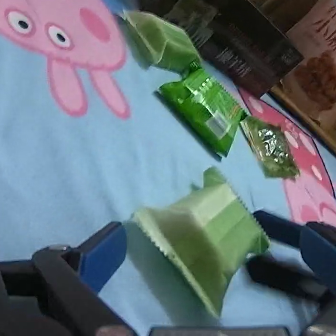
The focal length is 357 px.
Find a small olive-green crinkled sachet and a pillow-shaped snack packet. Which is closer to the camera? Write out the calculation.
Small olive-green crinkled sachet: at (269, 146), depth ≈ 34.9 cm
Pillow-shaped snack packet: at (204, 238), depth ≈ 15.6 cm
Comparison: 15.6 < 34.9
Answer: pillow-shaped snack packet
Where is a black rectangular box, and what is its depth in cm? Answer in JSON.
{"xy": [215, 18], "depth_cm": 35.6}
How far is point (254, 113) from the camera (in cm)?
40.3
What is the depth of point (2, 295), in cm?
6.6
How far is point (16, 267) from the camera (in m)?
0.081
